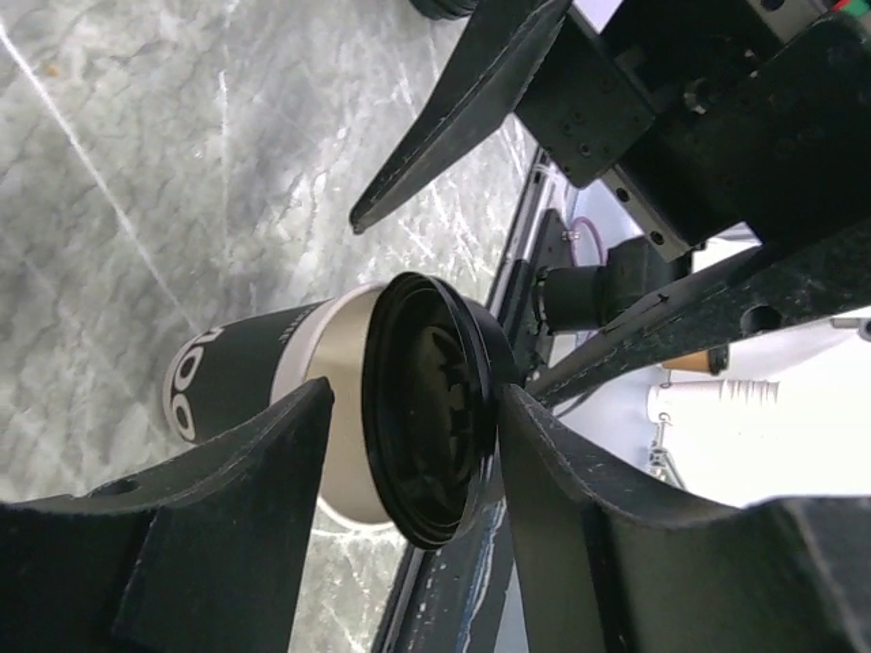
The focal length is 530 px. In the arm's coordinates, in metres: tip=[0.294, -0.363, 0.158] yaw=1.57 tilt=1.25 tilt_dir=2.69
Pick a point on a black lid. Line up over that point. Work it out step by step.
Black lid: pixel (437, 361)
Spot straight below the gripper: (377, 393)
Offset right in the picture ~ 0.009 m
Offset up in the picture ~ 0.009 m
Picture right, in the arm's axes = (cos(yaw), sin(yaw)) = (cos(1.57), sin(1.57)) = (0.001, 1.000)
Picture up, in the arm's axes = (-sin(yaw), cos(yaw)) = (-1.000, 0.001)
Move = offset right * picture right + offset up * picture up = 0.009 * (0.001, 1.000) + 0.009 * (-1.000, 0.001) = (-0.009, 0.009) m
Goal = tip + move = (0.294, -0.363) + (-0.009, 0.009) = (0.285, -0.354) m
Distance to move = sqrt((-0.009)**2 + 0.009**2) = 0.013 m
Lined up before the move (within 0.02 m)? 0.013 < 0.02, so yes
